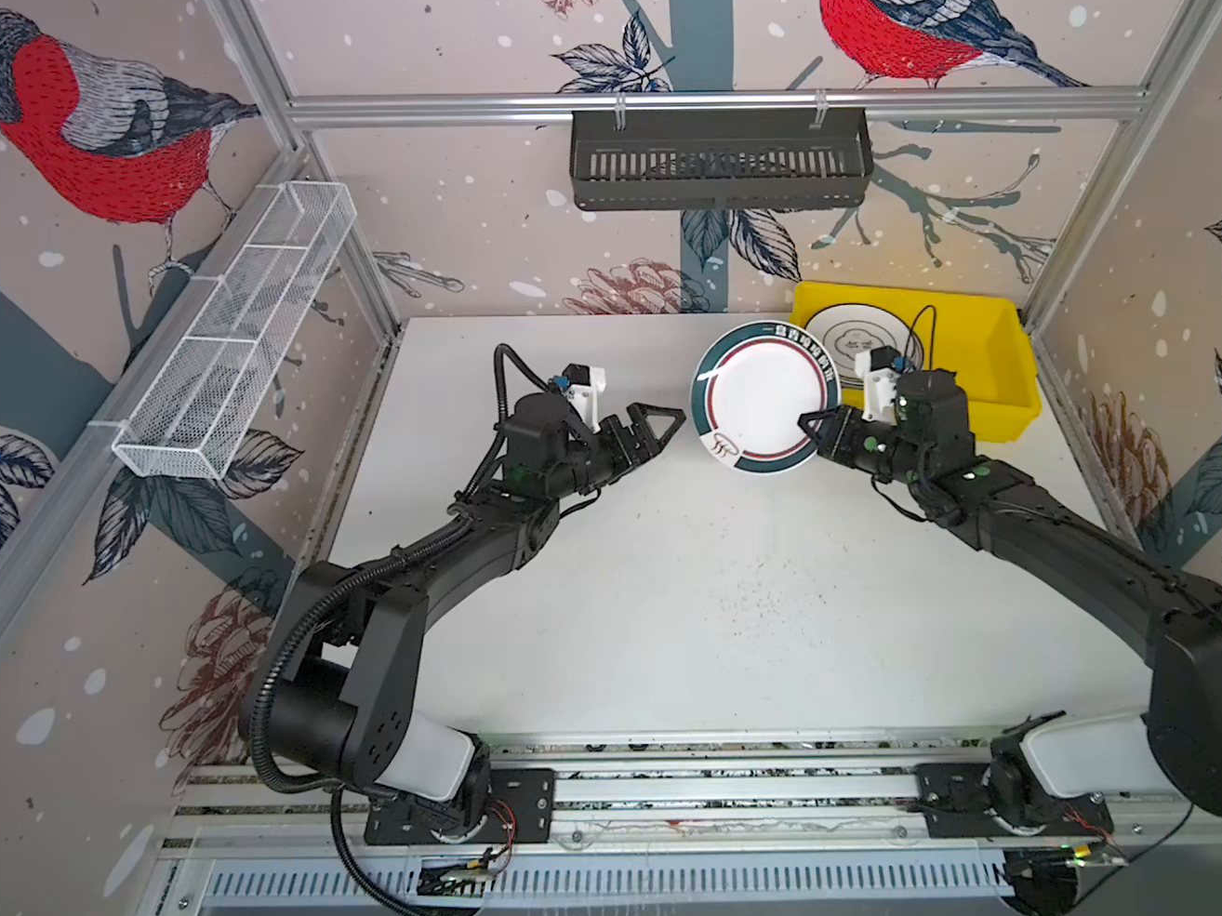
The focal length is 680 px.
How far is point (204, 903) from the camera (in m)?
0.697
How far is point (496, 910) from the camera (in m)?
0.685
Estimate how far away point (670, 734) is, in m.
0.800
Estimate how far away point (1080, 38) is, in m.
0.914
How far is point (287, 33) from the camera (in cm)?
90.3
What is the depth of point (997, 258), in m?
1.210
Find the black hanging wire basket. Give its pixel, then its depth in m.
(644, 162), 1.104 m
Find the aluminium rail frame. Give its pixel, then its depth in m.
(800, 794), 0.764 m
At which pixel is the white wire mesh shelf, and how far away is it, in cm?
(189, 421), 71.2 cm
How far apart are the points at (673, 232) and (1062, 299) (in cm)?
71.2
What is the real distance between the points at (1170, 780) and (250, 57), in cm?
121.6
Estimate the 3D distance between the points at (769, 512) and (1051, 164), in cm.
70.0
